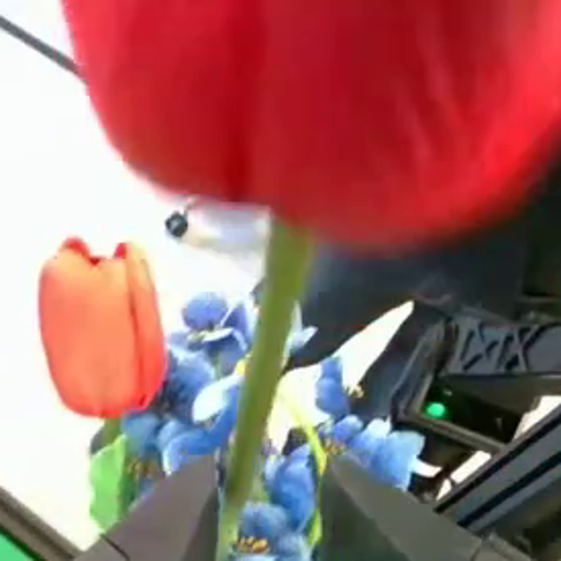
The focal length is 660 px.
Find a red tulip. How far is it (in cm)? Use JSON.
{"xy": [98, 311], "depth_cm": 17.5}
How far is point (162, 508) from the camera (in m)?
0.08
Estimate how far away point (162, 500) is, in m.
0.09
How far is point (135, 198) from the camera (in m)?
2.03
